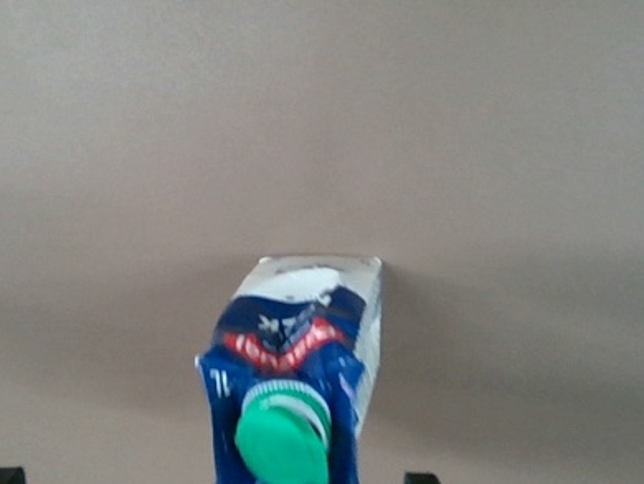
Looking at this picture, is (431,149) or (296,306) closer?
(296,306)

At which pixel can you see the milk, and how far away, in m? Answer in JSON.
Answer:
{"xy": [293, 420], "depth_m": 0.201}

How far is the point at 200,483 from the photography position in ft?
1.431

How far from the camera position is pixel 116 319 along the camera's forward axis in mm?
420

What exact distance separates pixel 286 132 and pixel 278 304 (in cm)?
14.0

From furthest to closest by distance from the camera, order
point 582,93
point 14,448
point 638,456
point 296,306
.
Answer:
point 14,448
point 638,456
point 582,93
point 296,306

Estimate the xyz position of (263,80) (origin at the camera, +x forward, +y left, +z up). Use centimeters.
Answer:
(38.3, 3.6, 9.7)

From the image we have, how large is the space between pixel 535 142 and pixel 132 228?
0.821ft

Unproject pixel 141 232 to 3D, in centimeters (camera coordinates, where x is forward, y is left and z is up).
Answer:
(40.7, 11.8, 0.6)

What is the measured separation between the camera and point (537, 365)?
1.303ft

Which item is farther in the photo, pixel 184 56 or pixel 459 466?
pixel 459 466

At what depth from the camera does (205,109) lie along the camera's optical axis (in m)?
0.389

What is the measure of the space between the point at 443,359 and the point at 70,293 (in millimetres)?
249

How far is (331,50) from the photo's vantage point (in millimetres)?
376

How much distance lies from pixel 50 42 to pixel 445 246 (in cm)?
27.7

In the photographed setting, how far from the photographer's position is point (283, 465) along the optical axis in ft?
0.678

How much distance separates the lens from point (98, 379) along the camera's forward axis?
1.410ft

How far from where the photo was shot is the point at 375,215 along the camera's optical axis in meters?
0.391
